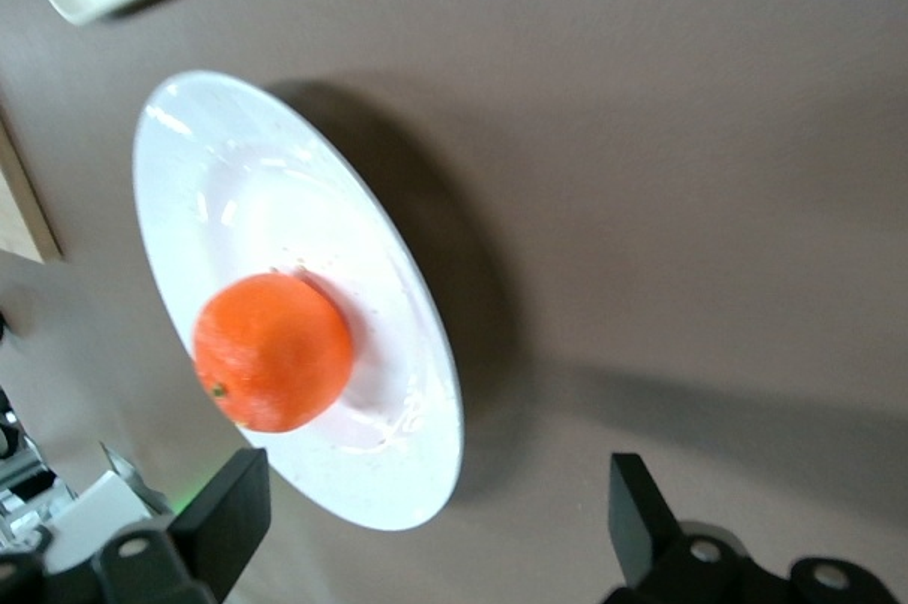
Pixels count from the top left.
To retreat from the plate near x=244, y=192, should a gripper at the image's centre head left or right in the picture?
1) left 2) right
2) right

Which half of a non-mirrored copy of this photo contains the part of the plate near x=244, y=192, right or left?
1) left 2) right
1) left

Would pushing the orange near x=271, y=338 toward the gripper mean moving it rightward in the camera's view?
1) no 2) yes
2) yes

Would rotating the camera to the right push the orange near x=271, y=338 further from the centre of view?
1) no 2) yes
2) yes

